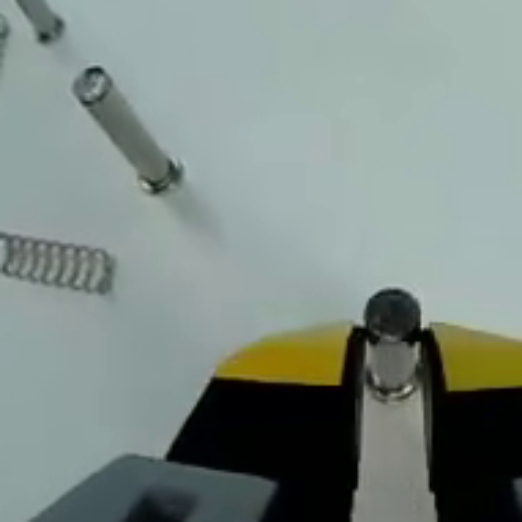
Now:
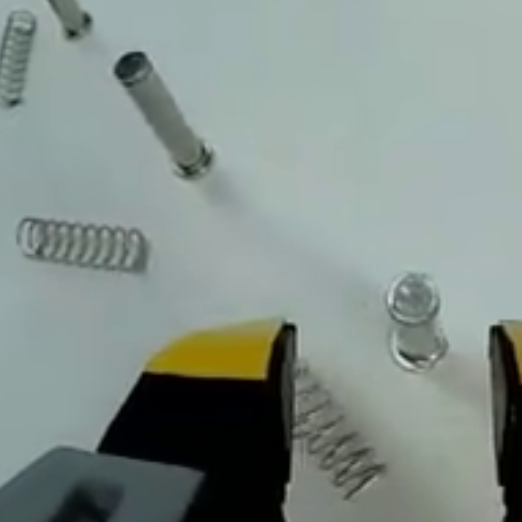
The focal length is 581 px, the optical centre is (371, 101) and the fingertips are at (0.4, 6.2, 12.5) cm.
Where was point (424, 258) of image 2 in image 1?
[406, 271]
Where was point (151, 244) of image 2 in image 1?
[117, 264]
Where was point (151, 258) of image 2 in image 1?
[117, 278]
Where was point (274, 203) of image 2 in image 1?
[246, 219]
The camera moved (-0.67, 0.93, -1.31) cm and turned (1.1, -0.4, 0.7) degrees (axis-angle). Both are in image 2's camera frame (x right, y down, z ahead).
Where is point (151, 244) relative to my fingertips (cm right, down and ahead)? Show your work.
Match in image 1: (117, 264)
Lens distortion: too large to triangulate
Depth by eye ≈ 19.7 cm
Right of the camera ≈ -8.1 cm
Down from the camera ≈ 5.3 cm
Offset = (right, down, depth) - fingertips = (-8.1, 5.3, 19.7) - (0.4, 6.2, 12.5) = (-8.5, -0.9, 7.2) cm
Is that point where the fingertips would close? no
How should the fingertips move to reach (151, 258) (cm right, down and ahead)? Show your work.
Match in image 1: (117, 278)
Lens distortion: too large to triangulate
Depth by eye ≈ 19.3 cm
Right of the camera ≈ -7.9 cm
Down from the camera ≈ 5.7 cm
Offset = (right, down, depth) - fingertips = (-7.9, 5.7, 19.3) - (0.4, 6.2, 12.5) = (-8.3, -0.5, 6.8) cm
Is that point where the fingertips would close? no
